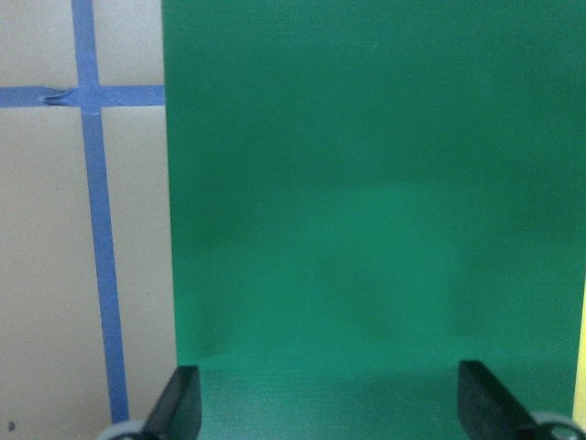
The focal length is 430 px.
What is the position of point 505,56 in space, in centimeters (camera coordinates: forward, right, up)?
(14.1, 7.0, 5.4)

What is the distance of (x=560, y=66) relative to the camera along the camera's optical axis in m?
0.141

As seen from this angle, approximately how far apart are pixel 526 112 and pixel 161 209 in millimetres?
168

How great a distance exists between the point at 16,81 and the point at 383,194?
190 mm

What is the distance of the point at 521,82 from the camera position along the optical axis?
14.2 cm

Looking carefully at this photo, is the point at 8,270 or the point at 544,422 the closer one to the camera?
the point at 544,422

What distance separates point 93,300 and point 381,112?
6.97 inches

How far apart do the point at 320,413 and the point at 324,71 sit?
123mm

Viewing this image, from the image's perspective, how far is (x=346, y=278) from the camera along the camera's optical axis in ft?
0.500

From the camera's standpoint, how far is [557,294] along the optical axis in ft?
0.500

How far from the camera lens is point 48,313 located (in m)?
0.227

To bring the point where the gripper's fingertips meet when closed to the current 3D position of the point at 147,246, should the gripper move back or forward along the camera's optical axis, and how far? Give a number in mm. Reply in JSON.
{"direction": "forward", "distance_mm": 61}

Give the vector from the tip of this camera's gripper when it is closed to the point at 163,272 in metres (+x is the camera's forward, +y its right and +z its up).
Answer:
(0.064, -0.081, 0.030)

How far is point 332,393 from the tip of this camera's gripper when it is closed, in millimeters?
7

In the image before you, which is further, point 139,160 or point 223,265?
point 139,160

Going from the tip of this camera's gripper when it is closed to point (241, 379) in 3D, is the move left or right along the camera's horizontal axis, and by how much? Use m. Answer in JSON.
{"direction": "left", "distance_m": 0.032}

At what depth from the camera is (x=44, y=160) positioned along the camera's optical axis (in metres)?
0.216

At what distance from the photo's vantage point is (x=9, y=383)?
233 mm

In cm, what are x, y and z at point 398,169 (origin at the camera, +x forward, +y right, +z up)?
(14.7, 3.6, 1.8)

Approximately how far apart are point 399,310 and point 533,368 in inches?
2.15

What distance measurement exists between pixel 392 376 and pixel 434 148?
8.4 centimetres

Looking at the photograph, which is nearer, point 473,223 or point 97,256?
point 473,223

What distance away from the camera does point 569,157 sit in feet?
0.477

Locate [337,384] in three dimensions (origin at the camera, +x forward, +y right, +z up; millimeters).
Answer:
(158, 16, -61)

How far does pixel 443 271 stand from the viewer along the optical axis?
0.152 m
